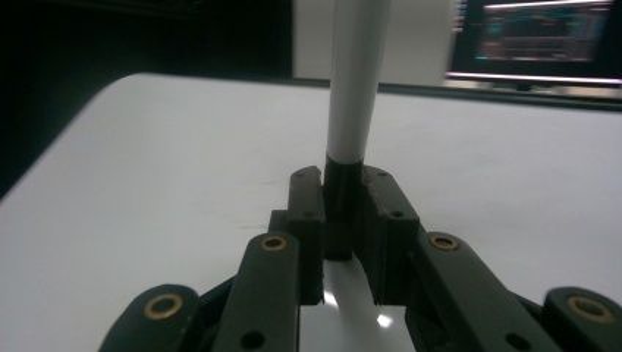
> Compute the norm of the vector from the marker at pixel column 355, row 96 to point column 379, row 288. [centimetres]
4.6 cm
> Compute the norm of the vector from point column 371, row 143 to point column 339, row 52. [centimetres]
6.9 cm
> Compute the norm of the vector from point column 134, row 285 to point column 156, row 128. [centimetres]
9.7 cm
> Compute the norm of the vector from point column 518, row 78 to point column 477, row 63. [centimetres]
16.0 cm
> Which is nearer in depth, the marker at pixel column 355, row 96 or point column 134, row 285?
the marker at pixel column 355, row 96
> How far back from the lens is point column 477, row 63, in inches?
49.4 in
